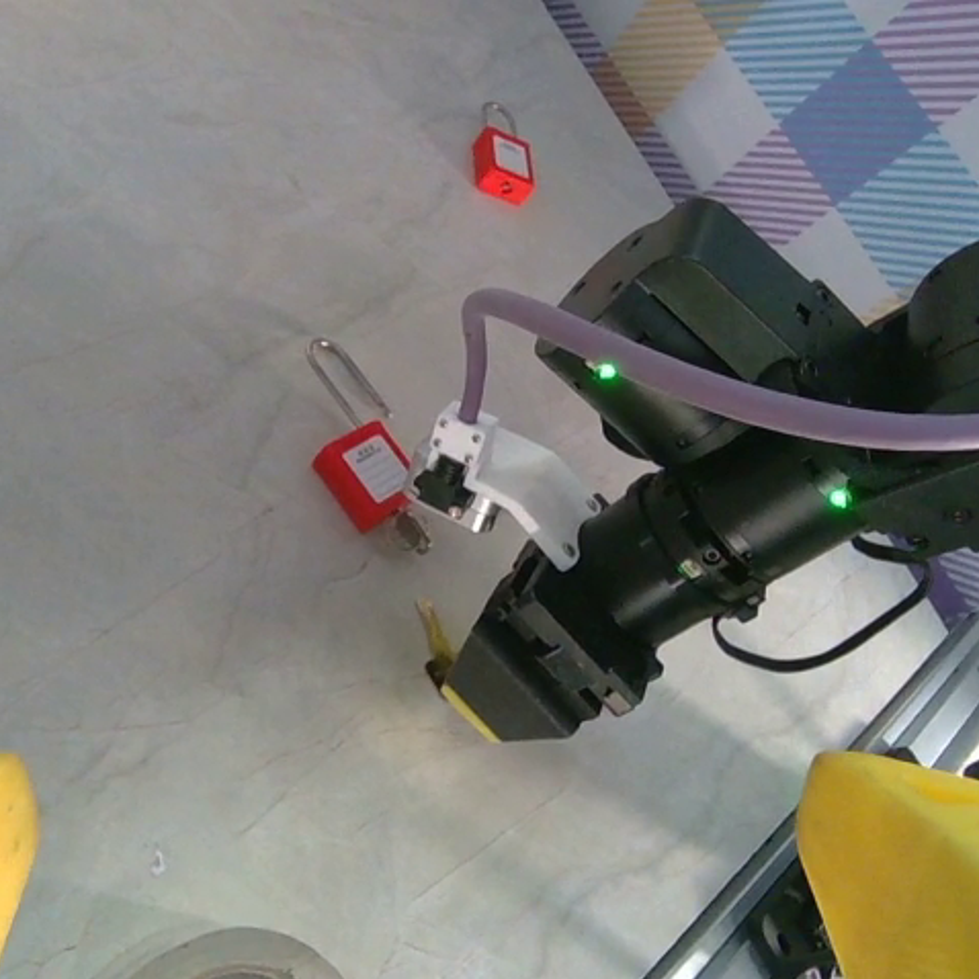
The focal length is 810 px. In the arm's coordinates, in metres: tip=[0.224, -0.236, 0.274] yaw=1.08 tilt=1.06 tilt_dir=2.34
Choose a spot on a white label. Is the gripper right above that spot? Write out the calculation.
White label: at (373, 465)
Going straight down, the gripper lands at: (76, 906)
Gap right in the image ≈ 0.100 m
Gap up in the image ≈ 0.196 m
Image right, in the arm's axes = (cos(yaw), sin(yaw)) = (cos(1.08), sin(1.08)) = (0.471, 0.882)
Image up, in the arm's axes = (-sin(yaw), cos(yaw)) = (-0.882, 0.471)
Move = gap right · image right + gap up · image up = 0.100 · (0.471, 0.882) + 0.196 · (-0.882, 0.471) = (-0.126, 0.181) m
Target = tip + move = (0.224, -0.236) + (-0.126, 0.181) = (0.098, -0.055) m
Length of the move = √((-0.126)² + 0.181²) = 0.221 m
Lined up (within 0.02 m)? 0.221 ≥ 0.02, so no
